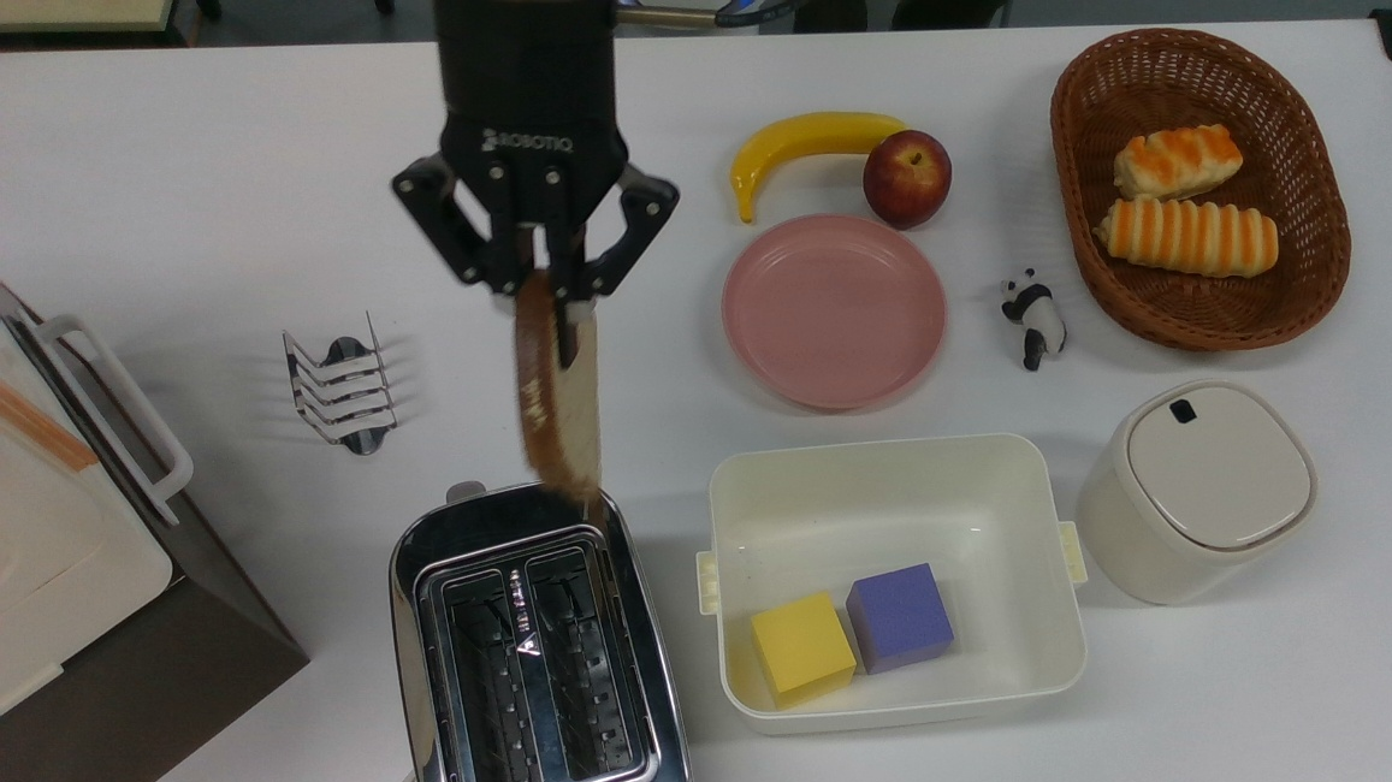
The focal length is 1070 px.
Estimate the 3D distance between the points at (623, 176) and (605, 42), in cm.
5.9
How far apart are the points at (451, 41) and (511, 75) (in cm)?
2.9
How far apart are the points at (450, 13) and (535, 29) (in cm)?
3.6
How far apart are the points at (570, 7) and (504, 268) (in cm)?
12.2
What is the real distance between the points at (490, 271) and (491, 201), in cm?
4.1
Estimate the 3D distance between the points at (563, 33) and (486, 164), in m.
0.07
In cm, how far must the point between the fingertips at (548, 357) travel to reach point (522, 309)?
3.4
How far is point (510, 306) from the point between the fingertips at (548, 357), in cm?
3.5
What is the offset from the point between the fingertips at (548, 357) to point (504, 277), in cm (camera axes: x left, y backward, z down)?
1.3, 3.5, -3.6
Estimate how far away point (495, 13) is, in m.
0.43
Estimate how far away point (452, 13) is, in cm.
42.8
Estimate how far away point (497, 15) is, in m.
0.42
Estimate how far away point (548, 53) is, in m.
0.43
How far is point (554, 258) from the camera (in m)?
0.50
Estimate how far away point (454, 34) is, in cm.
43.3
